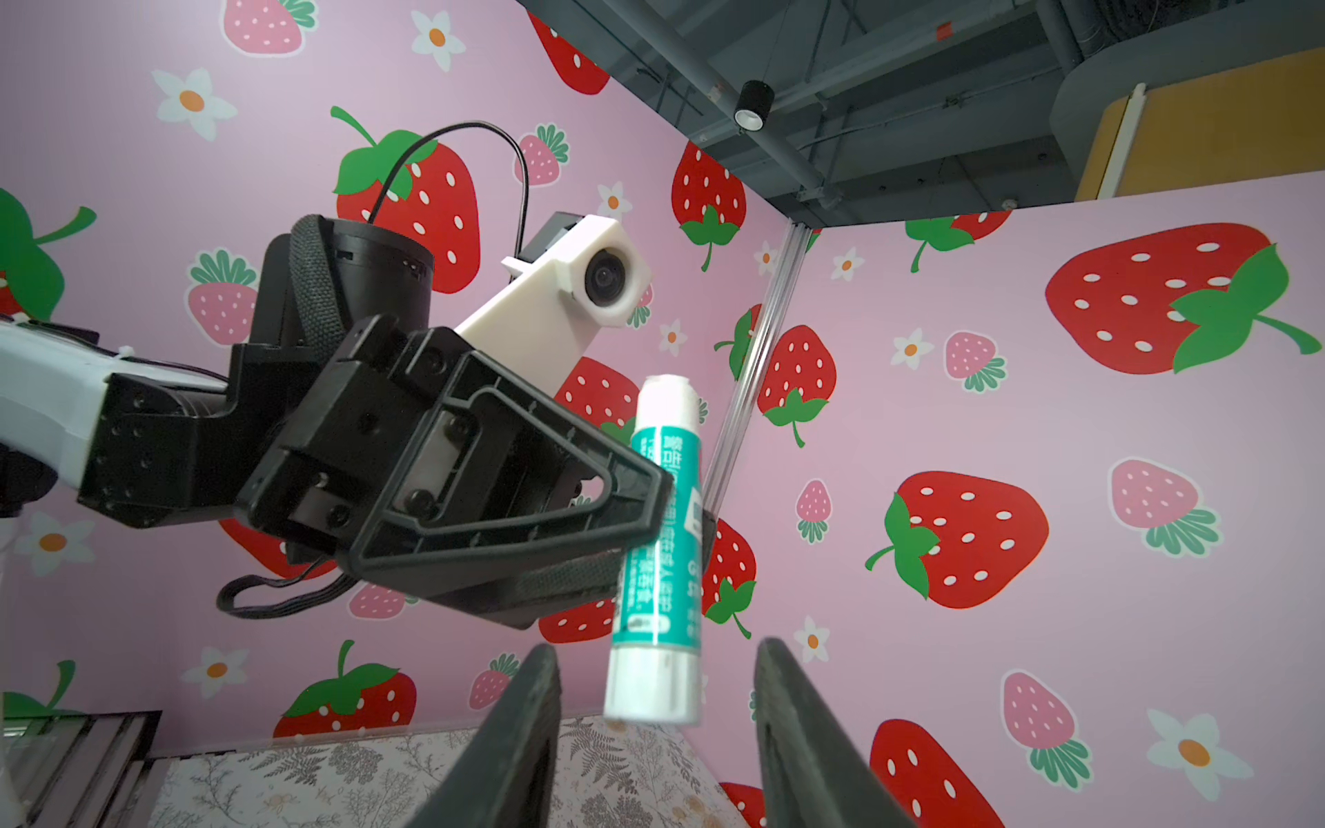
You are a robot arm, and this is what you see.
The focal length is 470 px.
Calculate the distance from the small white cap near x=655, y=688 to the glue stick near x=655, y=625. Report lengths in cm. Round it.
1 centimetre.

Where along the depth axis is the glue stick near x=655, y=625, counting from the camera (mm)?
95 millimetres.

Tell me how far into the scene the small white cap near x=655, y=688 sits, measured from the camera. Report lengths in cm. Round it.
9 centimetres.

